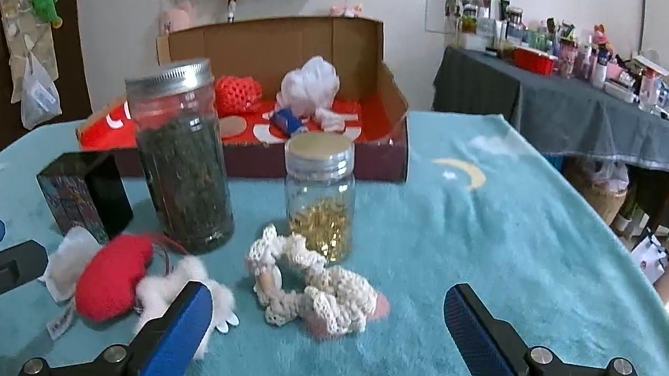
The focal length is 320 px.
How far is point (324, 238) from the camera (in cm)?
20.1
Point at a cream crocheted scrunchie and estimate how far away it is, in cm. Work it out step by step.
Position in the image: (338, 300)
Endpoints: (248, 254), (362, 331)
Span in pixels = sqrt((362 - 248)^2 + (331 - 254)^2) = 138 px
Real span: about 7.4 cm
Depth = focal length * real span / span in pixels = 320 * 7.4 / 138 = 17.2 cm
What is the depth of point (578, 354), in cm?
13.1
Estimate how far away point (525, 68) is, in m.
0.89
